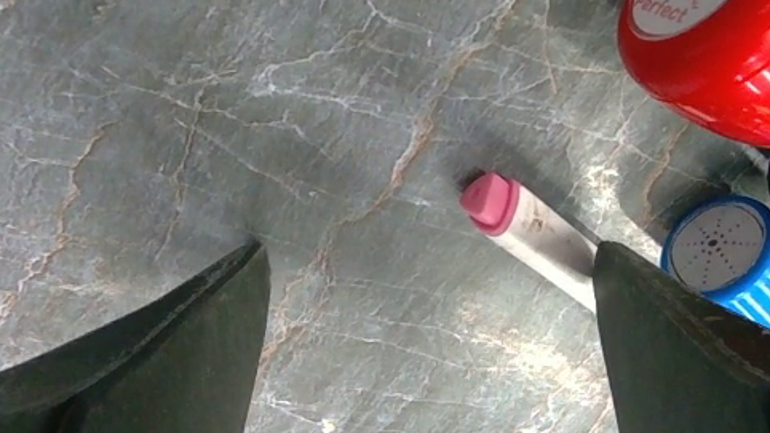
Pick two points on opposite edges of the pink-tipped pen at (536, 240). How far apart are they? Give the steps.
Physical span: about 1.2 cm
Edges: (520, 261), (557, 214)
Span in the image = sqrt((557 - 520)^2 + (261 - 214)^2) = 60 px
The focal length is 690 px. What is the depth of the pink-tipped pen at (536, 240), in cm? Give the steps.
Distance from the camera = focal length * physical span / span in the image = 690 * 1.2 / 60 = 13.8 cm
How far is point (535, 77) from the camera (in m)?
0.13
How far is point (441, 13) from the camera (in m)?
0.12
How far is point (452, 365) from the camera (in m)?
0.18
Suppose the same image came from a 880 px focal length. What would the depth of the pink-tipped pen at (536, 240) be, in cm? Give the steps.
Distance from the camera = focal length * physical span / span in the image = 880 * 1.2 / 60 = 17.6 cm
